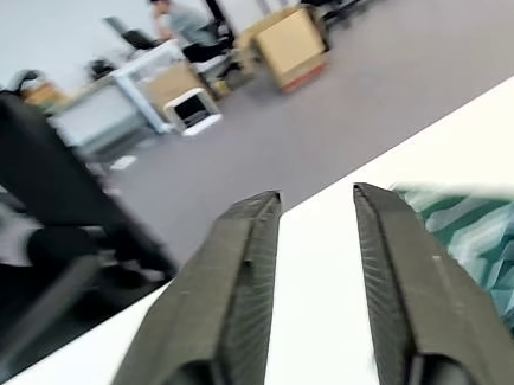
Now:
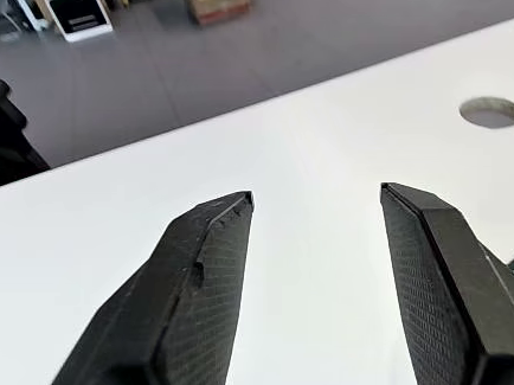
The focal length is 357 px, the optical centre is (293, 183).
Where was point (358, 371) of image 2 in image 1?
out of view
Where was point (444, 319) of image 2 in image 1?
on the gripper
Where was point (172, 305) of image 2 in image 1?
on the gripper
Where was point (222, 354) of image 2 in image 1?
on the gripper
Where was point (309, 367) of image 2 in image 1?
out of view
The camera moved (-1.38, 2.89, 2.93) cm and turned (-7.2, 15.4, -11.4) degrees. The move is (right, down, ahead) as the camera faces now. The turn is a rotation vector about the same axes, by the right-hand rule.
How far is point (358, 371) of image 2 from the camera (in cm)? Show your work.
In image 1: out of view, so can't triangulate
Depth ≈ 18.4 cm
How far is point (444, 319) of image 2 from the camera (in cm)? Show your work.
In image 1: it moves with the camera, so can't triangulate
Depth ≈ 6.0 cm
